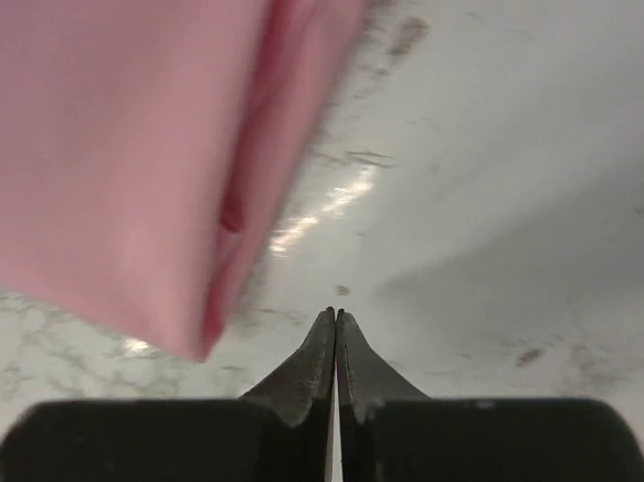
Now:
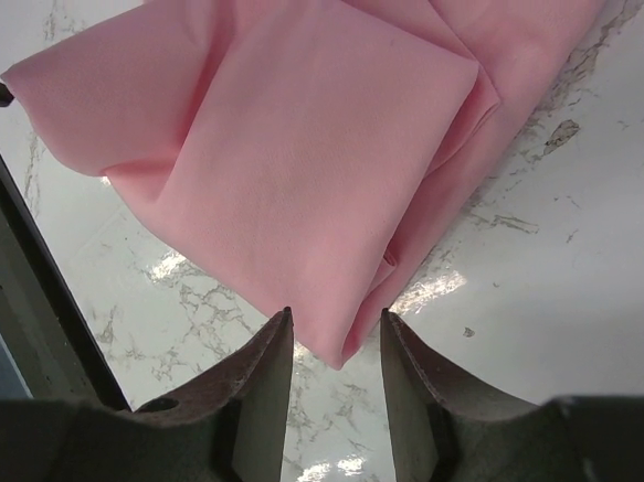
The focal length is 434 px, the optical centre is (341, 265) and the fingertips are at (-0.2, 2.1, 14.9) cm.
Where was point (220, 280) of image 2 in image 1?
[19, 291]
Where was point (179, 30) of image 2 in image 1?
out of view
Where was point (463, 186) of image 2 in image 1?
[296, 122]
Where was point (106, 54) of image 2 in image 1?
out of view
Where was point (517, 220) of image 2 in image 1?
[372, 154]
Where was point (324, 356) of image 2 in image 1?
[182, 352]
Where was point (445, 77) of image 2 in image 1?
out of view
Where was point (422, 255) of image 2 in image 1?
[269, 213]
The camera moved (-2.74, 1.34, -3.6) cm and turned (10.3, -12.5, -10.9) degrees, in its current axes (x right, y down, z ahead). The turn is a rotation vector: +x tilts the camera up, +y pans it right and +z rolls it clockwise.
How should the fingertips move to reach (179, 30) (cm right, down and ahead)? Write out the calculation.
Same point in image 1: out of view, so can't triangulate
Depth by eye ~ 18.5 cm
Right of the camera ~ -7.0 cm
Down from the camera ~ -10.2 cm
Offset = (right, down, depth) - fingertips = (-7.0, -10.2, 18.5) - (-0.2, 2.1, 14.9) = (-6.8, -12.3, 3.6) cm
Between the fingers? no
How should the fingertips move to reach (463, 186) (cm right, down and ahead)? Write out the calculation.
Same point in image 1: (296, 122)
Lens distortion: small
Without the rotation = (296, 122) rotated by (-10.3, 12.5, 10.9) degrees = (410, 207)
Parallax in x = 410 - 463 = -53 px
Pixels from centre = 410 - 341 = 69 px
Depth = (focal length * move right - pixels from centre * move ahead) / parallax = (434 * (-2.74) - 69 * (-3.6)) / (-53) = (-1189.16 - (-248.4)) / (-53) = -940.76 / (-53) = 17.8 cm
Right of the camera = (x - centre x) * depth / focal length = (463 - 341) * 17.8 / 434 = 5.0 cm
Down from the camera = (y - centre y) * depth / focal length = (186 - 265) * 17.8 / 434 = -3.2 cm
Offset = (right, down, depth) - fingertips = (5.0, -3.2, 17.8) - (-0.2, 2.1, 14.9) = (5.2, -5.3, 2.9) cm
Between the fingers? no
